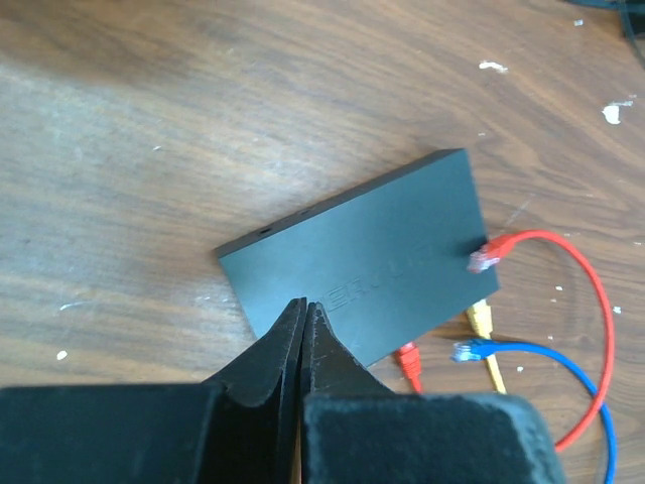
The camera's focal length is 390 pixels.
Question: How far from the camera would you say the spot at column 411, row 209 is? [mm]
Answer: 229 millimeters

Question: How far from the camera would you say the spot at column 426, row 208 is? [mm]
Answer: 233 millimeters

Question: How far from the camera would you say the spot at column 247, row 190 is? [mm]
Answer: 219 millimeters

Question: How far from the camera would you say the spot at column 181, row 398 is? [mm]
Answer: 33 millimeters

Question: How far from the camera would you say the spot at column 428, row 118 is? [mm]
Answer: 252 millimeters

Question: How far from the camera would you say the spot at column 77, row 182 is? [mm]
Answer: 190 millimeters

